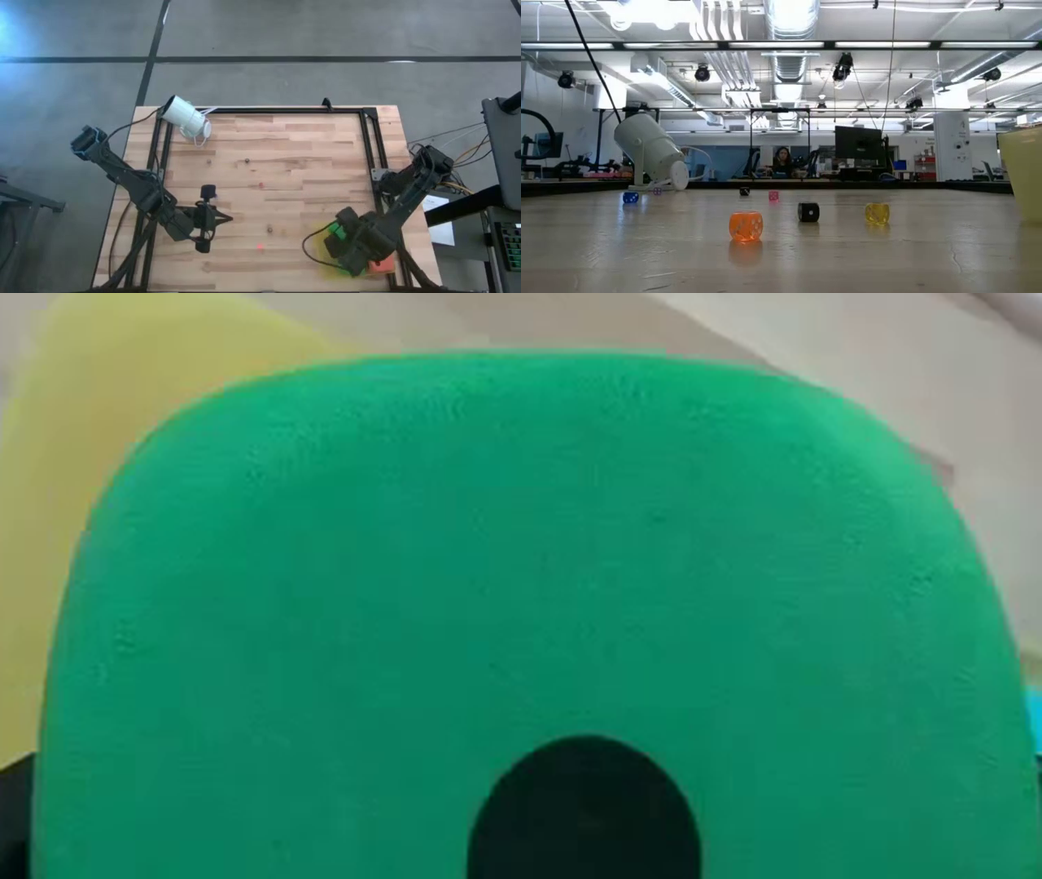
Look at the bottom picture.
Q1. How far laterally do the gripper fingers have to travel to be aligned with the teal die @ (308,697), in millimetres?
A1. 20 millimetres left

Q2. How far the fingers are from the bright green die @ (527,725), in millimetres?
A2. approx. 47 millimetres

